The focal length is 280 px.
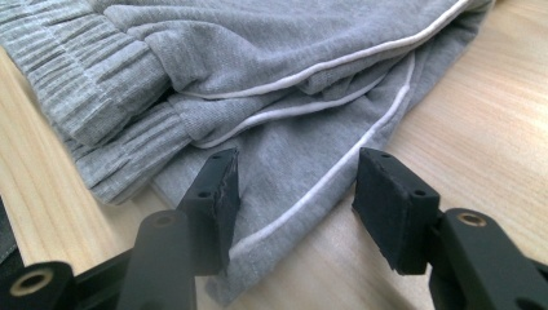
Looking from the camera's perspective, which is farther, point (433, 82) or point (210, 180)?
point (433, 82)

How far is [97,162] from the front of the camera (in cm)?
10.5

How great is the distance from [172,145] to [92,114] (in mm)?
29

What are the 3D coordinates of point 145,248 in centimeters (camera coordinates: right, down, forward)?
(-2.5, 1.9, 5.5)

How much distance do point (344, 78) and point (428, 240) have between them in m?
0.06

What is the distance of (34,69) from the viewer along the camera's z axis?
116 mm

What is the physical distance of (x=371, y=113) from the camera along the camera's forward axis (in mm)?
103

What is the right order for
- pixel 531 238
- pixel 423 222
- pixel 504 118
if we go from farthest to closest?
pixel 504 118 > pixel 531 238 > pixel 423 222

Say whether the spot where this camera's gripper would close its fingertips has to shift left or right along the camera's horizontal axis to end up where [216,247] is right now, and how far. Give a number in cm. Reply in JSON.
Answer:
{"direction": "left", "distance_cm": 2.3}

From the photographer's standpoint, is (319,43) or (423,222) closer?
(423,222)

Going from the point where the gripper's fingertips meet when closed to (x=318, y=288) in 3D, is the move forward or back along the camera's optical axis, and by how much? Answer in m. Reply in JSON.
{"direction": "back", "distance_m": 0.018}

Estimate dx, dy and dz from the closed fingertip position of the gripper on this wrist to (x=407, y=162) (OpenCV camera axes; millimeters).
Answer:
(46, -3, 2)

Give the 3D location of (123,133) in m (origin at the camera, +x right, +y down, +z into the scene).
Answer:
(-0.058, -0.008, 0.108)

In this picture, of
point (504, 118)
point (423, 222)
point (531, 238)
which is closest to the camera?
point (423, 222)

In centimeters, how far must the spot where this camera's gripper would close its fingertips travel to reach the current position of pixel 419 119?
6.3

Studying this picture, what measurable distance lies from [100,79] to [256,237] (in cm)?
7.9

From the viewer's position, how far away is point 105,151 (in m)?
0.11

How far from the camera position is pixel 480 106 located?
0.13 meters

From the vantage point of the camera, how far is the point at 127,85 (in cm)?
10.1

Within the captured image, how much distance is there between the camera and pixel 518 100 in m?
0.13

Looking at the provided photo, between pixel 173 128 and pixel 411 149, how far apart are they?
9.8cm

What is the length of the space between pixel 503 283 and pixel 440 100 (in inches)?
4.10

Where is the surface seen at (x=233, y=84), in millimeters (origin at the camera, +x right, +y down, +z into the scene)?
(-16, -27, 110)

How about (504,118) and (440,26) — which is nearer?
(440,26)

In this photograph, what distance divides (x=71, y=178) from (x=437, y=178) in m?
0.16

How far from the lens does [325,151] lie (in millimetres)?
99

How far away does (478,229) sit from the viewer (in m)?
0.06
